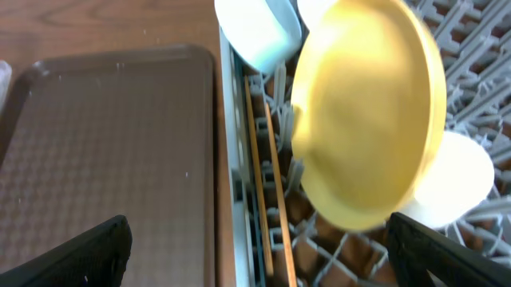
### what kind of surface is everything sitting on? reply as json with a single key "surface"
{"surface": "brown wooden tabletop"}

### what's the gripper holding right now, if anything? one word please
nothing

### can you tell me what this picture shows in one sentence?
a dish rack holding a pale yellow bowl, some white dishes and thin wooden sticks stands next to a dark brown tray.

### How much do the fingers need to go left or right to get in line with the white bowl at (458, 179)? Answer in mm. Roughly is fine.
right: 142

